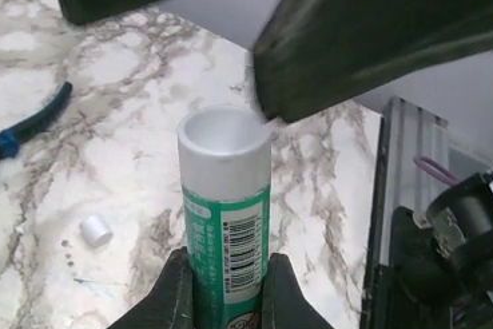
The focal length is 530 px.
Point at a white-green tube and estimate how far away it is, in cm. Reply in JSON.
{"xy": [223, 142], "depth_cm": 10.1}
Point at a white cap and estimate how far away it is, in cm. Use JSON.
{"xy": [96, 232], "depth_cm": 43.5}
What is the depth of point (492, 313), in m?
0.56
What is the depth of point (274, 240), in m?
0.52
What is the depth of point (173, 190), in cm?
50.9
